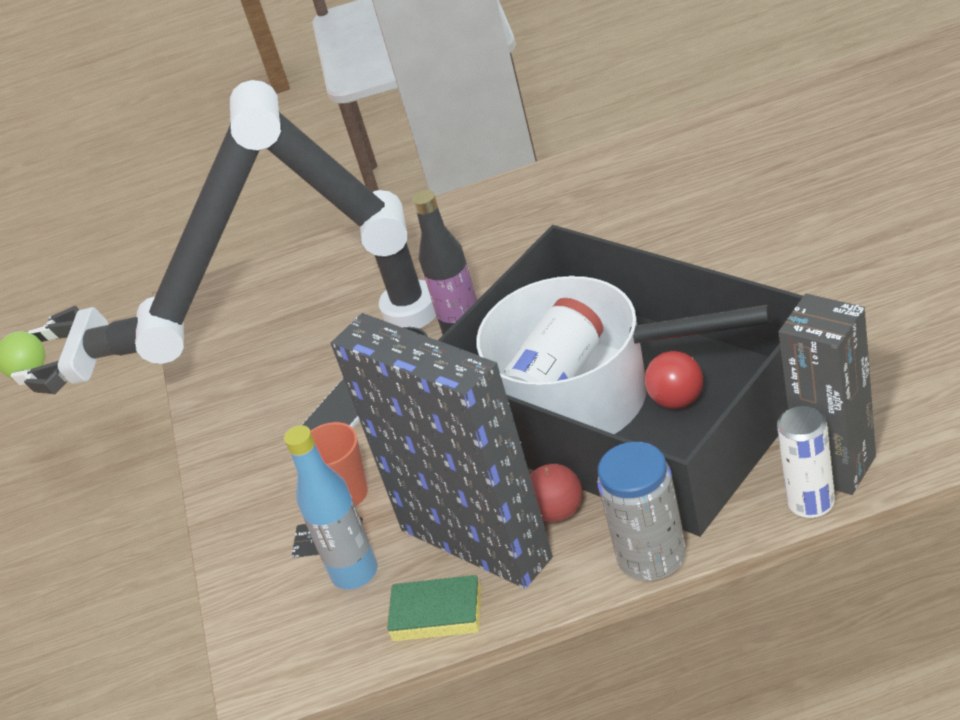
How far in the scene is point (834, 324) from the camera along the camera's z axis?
1655 mm

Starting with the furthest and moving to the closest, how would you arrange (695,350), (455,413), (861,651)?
(861,651)
(695,350)
(455,413)

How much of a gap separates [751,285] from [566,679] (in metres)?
1.063

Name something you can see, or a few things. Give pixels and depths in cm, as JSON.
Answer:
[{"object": "jar", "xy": [641, 511], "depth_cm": 167.2}, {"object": "bottle", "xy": [442, 263], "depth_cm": 204.2}]

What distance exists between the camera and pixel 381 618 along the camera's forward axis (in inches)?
70.89

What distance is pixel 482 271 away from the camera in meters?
2.244

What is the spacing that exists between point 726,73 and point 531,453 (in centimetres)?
237.7

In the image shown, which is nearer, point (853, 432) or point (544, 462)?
point (853, 432)

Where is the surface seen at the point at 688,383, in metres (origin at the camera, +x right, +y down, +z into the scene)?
(0.254, 0.029, 1.898)

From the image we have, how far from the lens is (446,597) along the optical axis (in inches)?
69.67

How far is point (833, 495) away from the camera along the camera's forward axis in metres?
1.765

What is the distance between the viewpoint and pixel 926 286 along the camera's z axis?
201.4 cm

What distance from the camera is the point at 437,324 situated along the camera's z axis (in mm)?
2177

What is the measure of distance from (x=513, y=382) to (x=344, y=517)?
268mm

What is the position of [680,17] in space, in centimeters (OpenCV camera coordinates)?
(55.4, -94.6, 429.8)

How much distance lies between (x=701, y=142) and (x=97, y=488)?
1664 millimetres

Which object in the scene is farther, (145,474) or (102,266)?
(102,266)

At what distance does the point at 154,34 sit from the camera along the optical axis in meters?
4.928
